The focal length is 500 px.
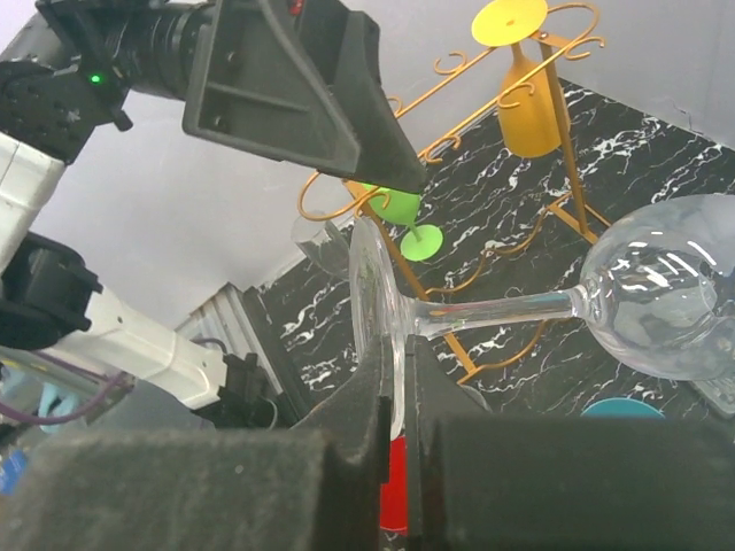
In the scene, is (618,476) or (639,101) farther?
(639,101)

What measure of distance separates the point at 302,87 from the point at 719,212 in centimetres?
17.5

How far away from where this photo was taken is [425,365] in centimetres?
11.1

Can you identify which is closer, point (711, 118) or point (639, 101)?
point (711, 118)

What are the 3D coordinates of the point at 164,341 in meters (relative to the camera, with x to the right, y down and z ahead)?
(-0.231, 0.076, 0.590)

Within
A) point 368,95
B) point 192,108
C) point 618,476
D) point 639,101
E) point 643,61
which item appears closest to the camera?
point 618,476

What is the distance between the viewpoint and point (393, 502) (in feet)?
1.598

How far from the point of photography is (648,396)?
54.3 centimetres

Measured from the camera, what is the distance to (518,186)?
811 millimetres

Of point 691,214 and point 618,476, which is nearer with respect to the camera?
point 618,476

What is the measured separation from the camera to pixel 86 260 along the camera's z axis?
83.5 centimetres

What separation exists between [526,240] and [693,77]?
0.323 meters

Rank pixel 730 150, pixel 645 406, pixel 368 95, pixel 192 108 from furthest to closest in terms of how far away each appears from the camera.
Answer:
1. pixel 730 150
2. pixel 645 406
3. pixel 368 95
4. pixel 192 108

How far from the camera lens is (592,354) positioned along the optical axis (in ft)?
1.971

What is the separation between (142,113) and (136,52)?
1.634 ft

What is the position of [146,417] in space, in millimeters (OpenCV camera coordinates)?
(-377, 244, 881)

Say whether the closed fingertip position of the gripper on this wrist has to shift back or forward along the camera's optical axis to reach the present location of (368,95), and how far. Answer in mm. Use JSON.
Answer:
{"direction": "forward", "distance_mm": 148}

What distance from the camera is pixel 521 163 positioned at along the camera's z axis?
837 mm

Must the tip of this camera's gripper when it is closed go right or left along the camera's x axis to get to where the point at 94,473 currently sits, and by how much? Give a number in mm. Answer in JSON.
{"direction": "left", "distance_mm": 22}

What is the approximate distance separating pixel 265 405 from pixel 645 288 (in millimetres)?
642

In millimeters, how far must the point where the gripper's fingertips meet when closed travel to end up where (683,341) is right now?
96

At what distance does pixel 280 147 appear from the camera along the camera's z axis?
23.3 centimetres

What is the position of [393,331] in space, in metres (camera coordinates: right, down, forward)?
(0.008, 0.016, 0.139)

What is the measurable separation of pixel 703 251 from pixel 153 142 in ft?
2.566

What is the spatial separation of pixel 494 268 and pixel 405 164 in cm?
49.0

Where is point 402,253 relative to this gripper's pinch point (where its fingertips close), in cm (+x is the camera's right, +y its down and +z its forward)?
(5.6, -5.6, 68.4)

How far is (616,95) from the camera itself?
32.38 inches
